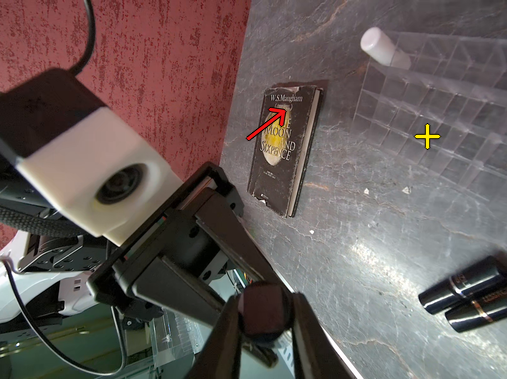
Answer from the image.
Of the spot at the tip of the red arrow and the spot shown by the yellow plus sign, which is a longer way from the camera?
spot at the tip of the red arrow
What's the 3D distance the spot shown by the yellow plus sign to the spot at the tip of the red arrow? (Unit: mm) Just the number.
235
